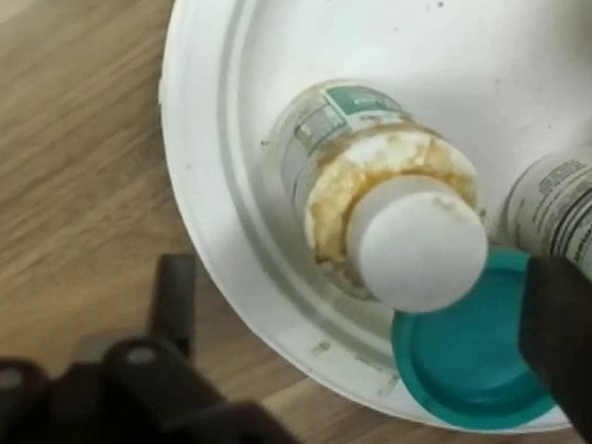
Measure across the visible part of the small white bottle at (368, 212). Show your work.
True span: about 3.9 cm
Edges: (323, 271), (431, 131)
Span in the image = sqrt((431 - 323)^2 + (271 - 131)^2) = 177 px
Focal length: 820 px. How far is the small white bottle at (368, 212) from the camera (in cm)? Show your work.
Distance from the camera = focal length * true span / span in the image = 820 * 3.9 / 177 = 18.1 cm
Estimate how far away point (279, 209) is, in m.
0.256
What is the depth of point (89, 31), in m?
0.246
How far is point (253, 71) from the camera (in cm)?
24.2
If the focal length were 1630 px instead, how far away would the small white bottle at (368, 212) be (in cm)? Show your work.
Distance from the camera = focal length * true span / span in the image = 1630 * 3.9 / 177 = 35.9 cm
